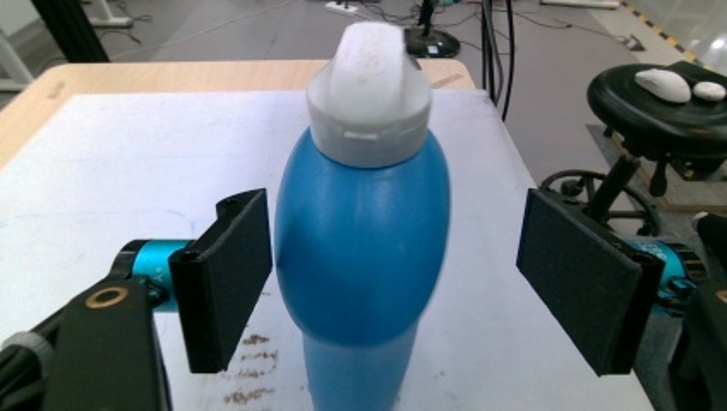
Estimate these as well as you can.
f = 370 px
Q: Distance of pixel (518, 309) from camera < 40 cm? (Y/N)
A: Y
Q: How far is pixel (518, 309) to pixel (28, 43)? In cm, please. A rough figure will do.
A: 255
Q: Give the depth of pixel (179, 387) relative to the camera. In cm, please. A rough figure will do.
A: 22
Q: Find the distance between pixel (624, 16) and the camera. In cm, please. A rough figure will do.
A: 237
